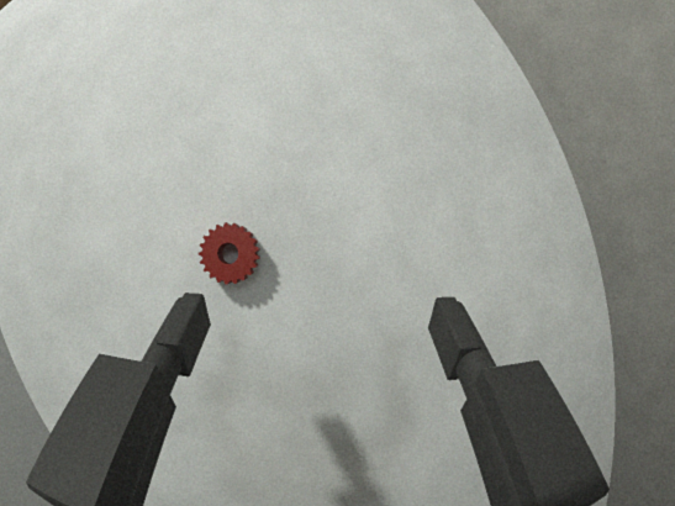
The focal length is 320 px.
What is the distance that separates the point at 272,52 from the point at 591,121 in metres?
0.459

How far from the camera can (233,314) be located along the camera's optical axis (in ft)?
0.648

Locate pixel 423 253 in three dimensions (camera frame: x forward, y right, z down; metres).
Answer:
(0.218, 0.061, 0.001)

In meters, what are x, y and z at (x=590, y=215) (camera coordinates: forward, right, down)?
(0.424, 0.436, -0.062)

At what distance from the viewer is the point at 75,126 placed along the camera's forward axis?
0.581 ft

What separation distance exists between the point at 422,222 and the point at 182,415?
223mm

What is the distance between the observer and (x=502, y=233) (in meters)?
0.230

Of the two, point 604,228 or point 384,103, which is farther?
point 604,228

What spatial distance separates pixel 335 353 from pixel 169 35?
0.279 m

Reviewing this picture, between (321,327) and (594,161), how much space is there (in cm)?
48.8

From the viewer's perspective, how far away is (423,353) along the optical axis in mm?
218

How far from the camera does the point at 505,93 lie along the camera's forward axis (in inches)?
9.22

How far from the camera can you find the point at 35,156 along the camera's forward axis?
170 mm

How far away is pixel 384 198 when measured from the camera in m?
0.214

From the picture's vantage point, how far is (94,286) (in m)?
0.181

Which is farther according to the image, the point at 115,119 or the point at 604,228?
the point at 604,228

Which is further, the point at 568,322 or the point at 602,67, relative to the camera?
the point at 602,67

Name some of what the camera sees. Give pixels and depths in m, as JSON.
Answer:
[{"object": "gear", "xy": [216, 253], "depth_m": 0.181}]
